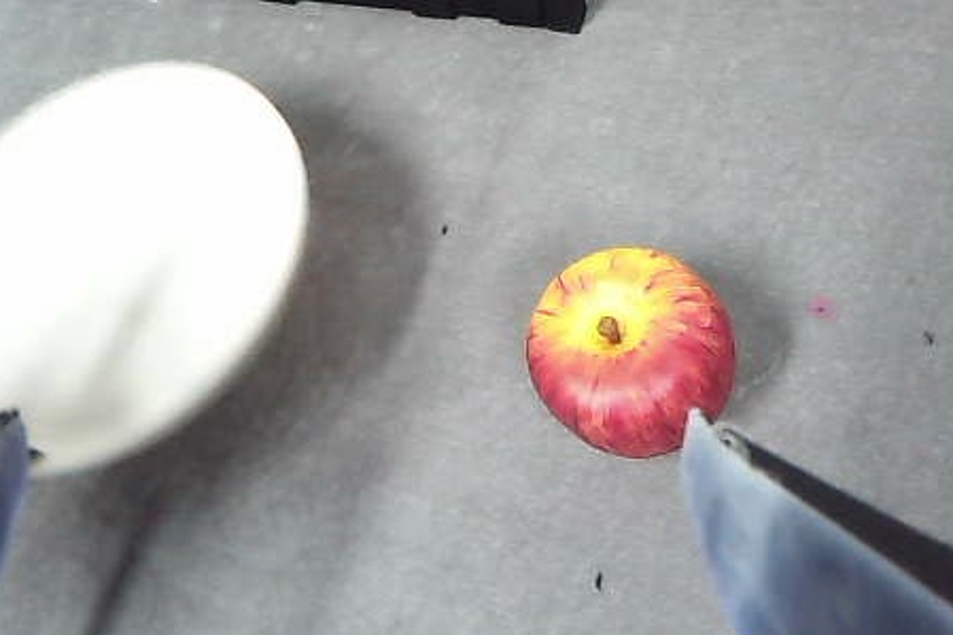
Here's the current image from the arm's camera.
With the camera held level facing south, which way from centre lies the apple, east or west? west
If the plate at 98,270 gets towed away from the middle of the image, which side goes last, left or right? right
